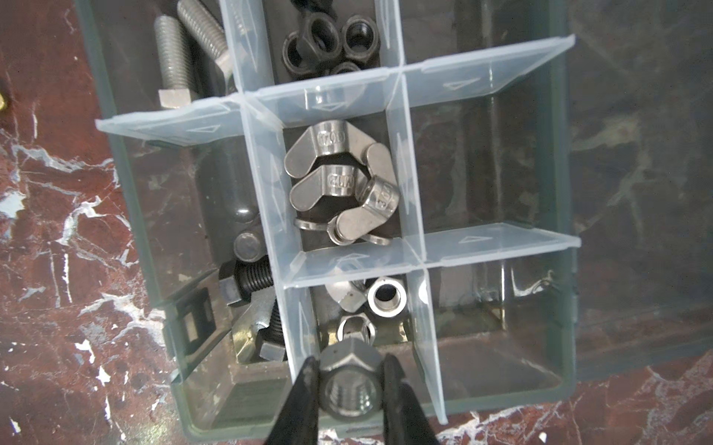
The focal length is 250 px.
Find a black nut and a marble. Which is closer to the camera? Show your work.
Black nut: at (320, 40), depth ≈ 13.3 cm
Marble: at (85, 363), depth ≈ 17.9 cm
Depths: 13.3 < 17.9
Closer: black nut
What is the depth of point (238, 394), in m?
0.153
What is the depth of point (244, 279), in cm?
14.4
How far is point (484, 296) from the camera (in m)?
0.164
